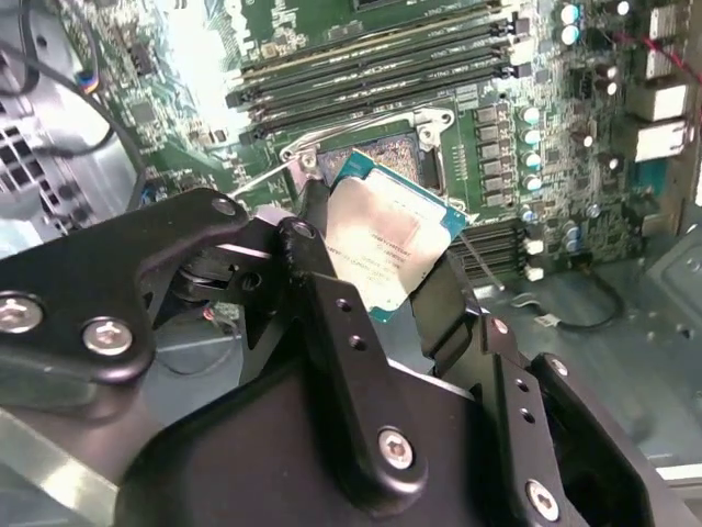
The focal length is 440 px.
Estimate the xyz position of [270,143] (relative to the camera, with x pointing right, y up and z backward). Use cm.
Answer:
(-4.7, 6.9, -25.8)

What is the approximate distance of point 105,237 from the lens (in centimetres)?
7.9

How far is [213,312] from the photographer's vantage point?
0.323 metres

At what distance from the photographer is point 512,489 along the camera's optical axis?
0.224 ft

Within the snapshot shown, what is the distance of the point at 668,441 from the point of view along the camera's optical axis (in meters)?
0.183

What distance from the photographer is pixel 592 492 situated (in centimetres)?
9.2

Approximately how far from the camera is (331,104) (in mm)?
244

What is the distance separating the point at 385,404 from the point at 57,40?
0.938 feet

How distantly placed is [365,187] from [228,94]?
0.128 metres

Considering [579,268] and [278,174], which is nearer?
[278,174]

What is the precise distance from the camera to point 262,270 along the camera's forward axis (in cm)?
10.8

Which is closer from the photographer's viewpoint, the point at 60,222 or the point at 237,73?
the point at 237,73

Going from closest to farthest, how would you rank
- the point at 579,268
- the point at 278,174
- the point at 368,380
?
the point at 368,380 < the point at 278,174 < the point at 579,268

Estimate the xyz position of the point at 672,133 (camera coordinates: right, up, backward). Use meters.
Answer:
(0.164, 0.064, -0.218)

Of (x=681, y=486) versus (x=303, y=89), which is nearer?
(x=681, y=486)

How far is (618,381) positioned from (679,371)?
2.8 cm

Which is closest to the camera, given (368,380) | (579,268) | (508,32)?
(368,380)

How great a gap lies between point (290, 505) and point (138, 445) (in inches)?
0.92

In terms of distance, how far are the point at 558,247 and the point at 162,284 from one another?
26.5 centimetres

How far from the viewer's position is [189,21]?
22.6 centimetres

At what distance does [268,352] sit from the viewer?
10.0 centimetres

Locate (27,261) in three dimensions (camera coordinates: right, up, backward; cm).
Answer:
(-5.0, 0.0, -6.7)

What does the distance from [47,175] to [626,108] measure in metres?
0.354
